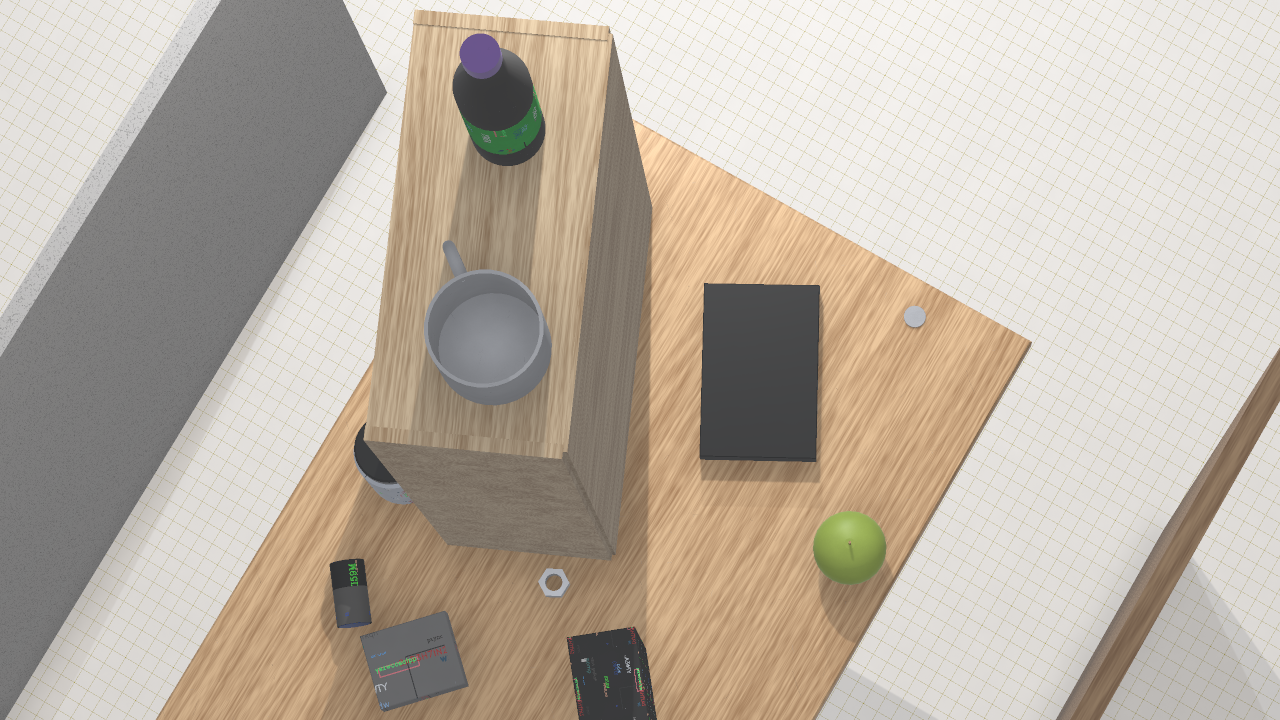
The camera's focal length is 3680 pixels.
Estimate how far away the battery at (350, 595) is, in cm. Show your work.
True size ≈ 6.2 cm
Endpoints: (346, 560), (354, 626)
Size in pixels = √((354 - 346)² + (626 - 560)²) = 66 px
Depth = focal length · true size / size in pixels = 3680 · 6.2 / 66 = 345.7 cm
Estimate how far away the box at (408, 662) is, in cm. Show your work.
True size ≈ 8.4 cm
Endpoints: (371, 674), (457, 648)
Size in pixels = √((457 - 371)² + (674 - 648)²) = 90 px
Depth = focal length · true size / size in pixels = 3680 · 8.4 / 90 = 343.5 cm
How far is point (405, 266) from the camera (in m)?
2.903
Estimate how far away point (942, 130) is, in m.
4.211
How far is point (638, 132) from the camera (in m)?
3.557
